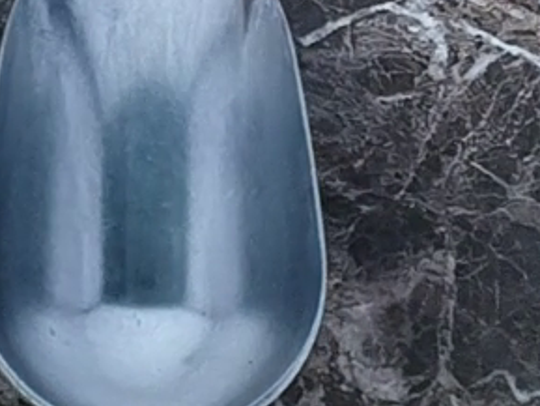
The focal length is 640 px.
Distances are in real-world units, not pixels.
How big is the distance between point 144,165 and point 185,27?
0.032 m

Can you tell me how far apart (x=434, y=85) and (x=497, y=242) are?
5.5 cm

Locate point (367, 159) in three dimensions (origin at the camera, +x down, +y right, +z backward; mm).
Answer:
(-12, 29, -189)

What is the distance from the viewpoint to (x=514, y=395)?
0.193 metres

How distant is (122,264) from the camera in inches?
5.13

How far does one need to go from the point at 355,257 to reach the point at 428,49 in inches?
3.04

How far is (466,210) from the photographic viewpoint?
7.87 inches

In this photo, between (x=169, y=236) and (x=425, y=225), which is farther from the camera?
(x=425, y=225)

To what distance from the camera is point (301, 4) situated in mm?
193

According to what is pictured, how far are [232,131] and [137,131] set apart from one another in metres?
0.021

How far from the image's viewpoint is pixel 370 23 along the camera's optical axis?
20.2 cm

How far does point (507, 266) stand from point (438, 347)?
0.038 meters

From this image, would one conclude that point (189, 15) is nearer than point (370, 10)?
Yes

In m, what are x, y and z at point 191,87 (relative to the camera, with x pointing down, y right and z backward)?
(-0.025, -0.017, -0.137)

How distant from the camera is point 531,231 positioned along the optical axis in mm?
209

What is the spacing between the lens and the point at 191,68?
0.451 ft

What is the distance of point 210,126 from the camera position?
13.6 cm

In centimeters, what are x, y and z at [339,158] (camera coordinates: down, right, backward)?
(-1.3, 2.0, -18.6)

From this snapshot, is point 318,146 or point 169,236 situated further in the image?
point 318,146

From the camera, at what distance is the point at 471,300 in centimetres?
19.4
